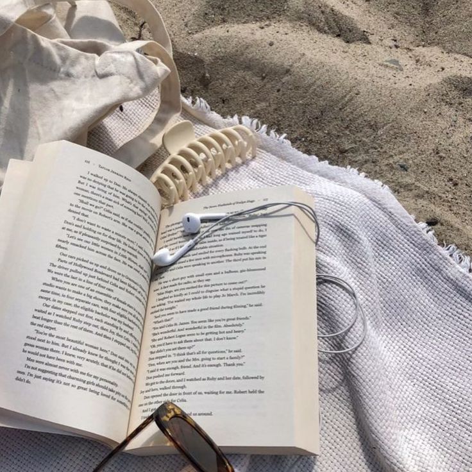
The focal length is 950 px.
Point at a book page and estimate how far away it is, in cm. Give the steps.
Position in the image: (235, 326)
Edge pixels: (227, 449), (245, 191)
Size in pixels = √((245 - 227)² + (449 - 191)²) = 259 px
True size ≈ 18.9 cm
Distance = focal length · true size / size in pixels = 950 · 18.9 / 259 = 69.3 cm
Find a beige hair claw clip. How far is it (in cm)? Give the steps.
Position in the image: (199, 158)
Edge pixels: (153, 181), (251, 130)
Size in pixels = √((251 - 153)² + (181 - 130)²) = 110 px
True size ≈ 9.2 cm
Distance = focal length · true size / size in pixels = 950 · 9.2 / 110 = 79.5 cm
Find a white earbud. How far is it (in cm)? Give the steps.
Position in the image: (197, 219)
Edge pixels: (183, 225), (226, 213)
Size in pixels = √((226 - 183)² + (225 - 213)²) = 45 px
True size ≈ 3.5 cm
Distance = focal length · true size / size in pixels = 950 · 3.5 / 45 = 73.9 cm
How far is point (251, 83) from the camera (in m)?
0.907
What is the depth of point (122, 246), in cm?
71.5
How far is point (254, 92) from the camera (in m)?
0.902
